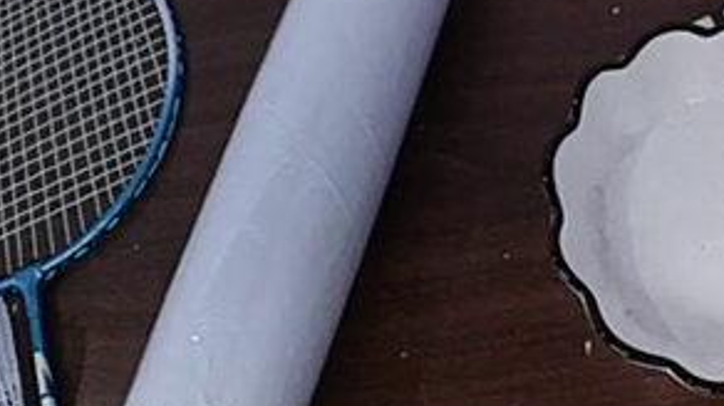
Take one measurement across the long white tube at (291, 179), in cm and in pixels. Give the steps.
Physical size ≈ 6.0 cm
Edge pixels: (225, 155), (376, 211)
Size in pixels = √((376 - 225)² + (211 - 155)²) = 161 px
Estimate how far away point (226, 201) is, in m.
0.305
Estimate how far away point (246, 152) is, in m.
0.314
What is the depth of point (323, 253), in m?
0.298
